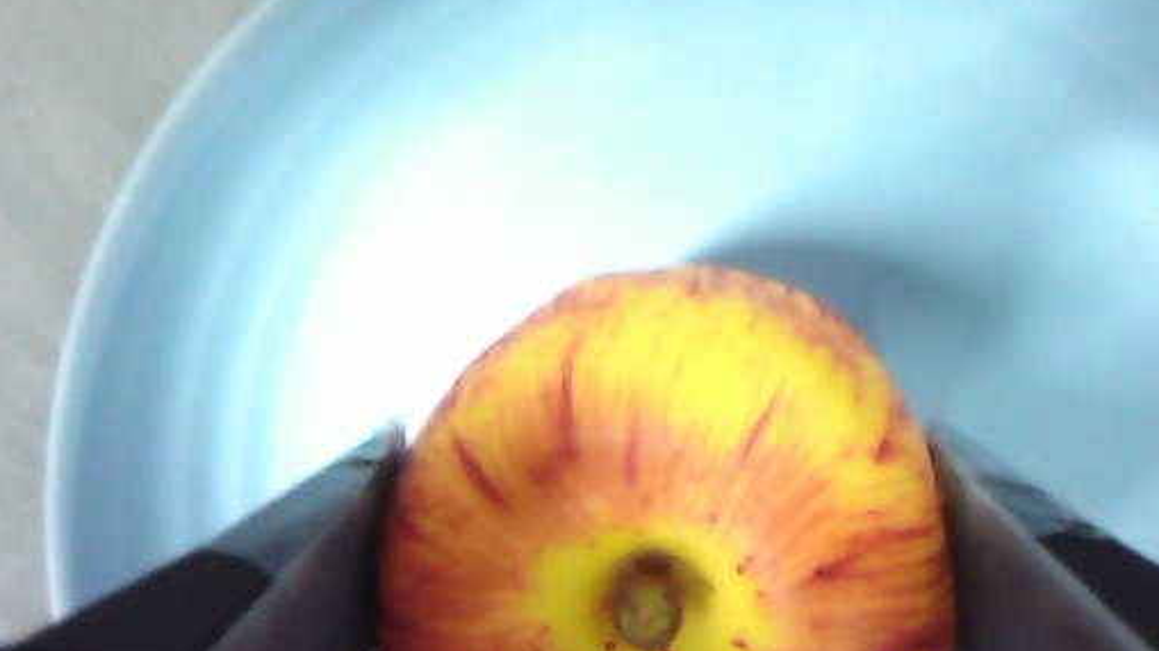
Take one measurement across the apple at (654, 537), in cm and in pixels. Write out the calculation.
True size ≈ 5.4 cm
Edge pixels: (383, 537), (943, 537)
Size in pixels = 943 − 383 = 560 px
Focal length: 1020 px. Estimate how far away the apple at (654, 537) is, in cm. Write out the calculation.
Distance from the camera = focal length × true size / size in pixels = 1020 × 5.4 / 560 = 9.8 cm
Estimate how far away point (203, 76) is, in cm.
16.0
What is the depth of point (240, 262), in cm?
17.0
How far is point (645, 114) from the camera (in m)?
0.168
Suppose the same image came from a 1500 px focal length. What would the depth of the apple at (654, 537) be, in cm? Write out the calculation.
Distance from the camera = focal length × true size / size in pixels = 1500 × 5.4 / 560 = 14.5 cm
